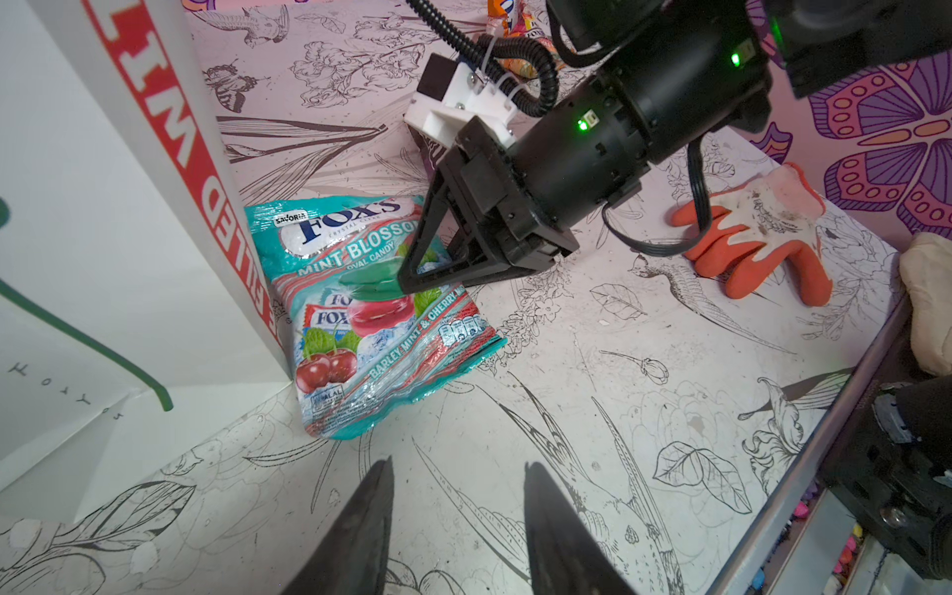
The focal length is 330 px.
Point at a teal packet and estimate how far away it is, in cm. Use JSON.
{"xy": [382, 343], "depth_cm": 19.8}
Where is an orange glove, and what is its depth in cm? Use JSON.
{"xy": [765, 213], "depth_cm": 35.6}
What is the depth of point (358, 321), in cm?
20.3
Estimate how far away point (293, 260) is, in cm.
22.5
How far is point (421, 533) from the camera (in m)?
0.184
